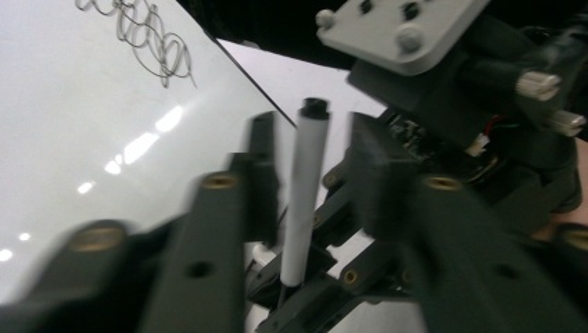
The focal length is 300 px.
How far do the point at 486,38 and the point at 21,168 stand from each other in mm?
223

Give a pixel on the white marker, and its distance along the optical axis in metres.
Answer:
(303, 194), 0.106 metres

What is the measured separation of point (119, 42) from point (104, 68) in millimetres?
24

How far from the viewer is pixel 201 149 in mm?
218

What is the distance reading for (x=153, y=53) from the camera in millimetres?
217

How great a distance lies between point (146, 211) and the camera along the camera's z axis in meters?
0.19

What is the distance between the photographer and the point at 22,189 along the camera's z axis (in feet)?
0.51

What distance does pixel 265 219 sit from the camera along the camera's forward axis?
0.297ft

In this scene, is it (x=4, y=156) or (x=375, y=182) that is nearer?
(x=375, y=182)

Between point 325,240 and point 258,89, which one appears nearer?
point 325,240

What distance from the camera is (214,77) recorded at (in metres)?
0.24

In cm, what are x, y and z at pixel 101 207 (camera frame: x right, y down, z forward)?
(-11.1, 2.4, 17.3)

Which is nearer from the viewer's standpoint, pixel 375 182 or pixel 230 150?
pixel 375 182

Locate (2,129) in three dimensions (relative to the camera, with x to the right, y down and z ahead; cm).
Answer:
(-15.5, -2.0, 15.8)

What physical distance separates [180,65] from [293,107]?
0.18m

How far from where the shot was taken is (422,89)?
0.355 feet

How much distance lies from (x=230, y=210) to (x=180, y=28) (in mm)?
216

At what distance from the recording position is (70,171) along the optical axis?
169 mm
